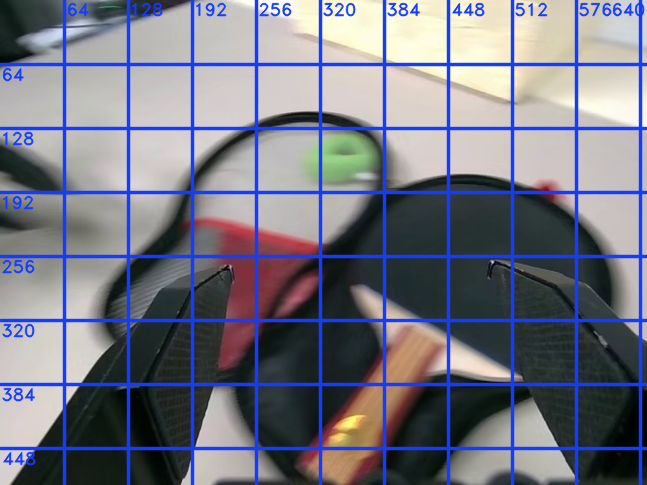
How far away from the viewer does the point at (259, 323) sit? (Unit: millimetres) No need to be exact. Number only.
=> 246
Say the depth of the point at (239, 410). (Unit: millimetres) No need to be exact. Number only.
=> 221
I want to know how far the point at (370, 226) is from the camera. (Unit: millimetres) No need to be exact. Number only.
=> 287
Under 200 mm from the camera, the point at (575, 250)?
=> no
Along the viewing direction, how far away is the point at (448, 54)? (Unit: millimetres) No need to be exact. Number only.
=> 406
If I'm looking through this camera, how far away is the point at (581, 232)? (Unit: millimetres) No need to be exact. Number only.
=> 275
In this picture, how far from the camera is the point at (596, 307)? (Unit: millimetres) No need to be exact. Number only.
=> 74
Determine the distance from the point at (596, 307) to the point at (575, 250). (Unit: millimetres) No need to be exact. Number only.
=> 227
